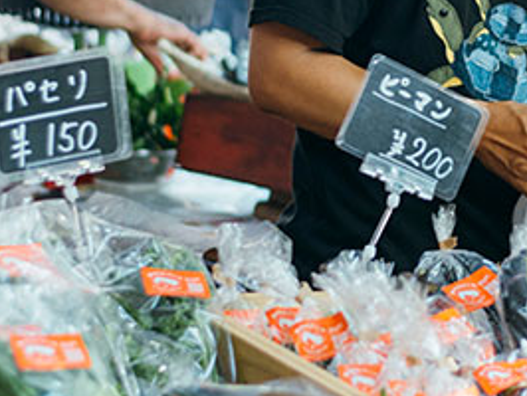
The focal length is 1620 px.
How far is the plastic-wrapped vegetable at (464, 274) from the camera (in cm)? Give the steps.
Edges: (439, 206), (508, 349)
Real size ≈ 22.1 cm
Size in the image = √((508 − 439)² + (349 − 206)²) = 159 px
Distance = focal length × real size ÷ size in the image = 1620 × 22.1 ÷ 159 = 225.2 cm
